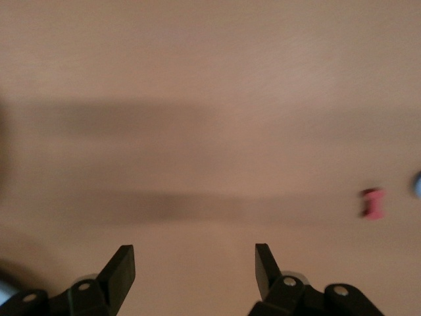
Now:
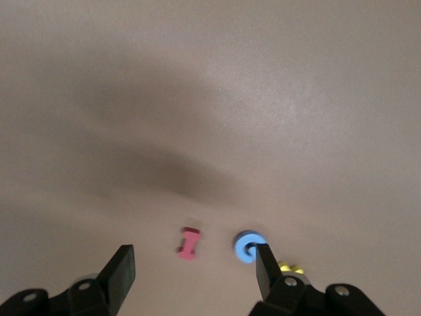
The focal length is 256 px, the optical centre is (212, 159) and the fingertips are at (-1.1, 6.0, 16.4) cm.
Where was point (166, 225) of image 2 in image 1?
[342, 196]
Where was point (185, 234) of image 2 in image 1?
[366, 197]
